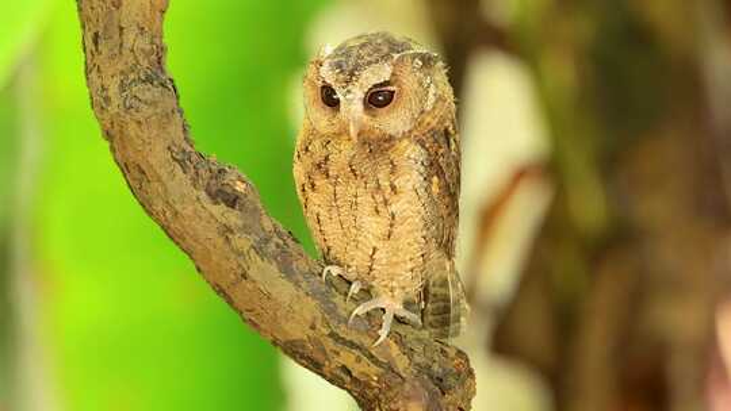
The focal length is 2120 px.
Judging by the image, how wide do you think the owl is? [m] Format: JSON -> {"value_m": 0.09}
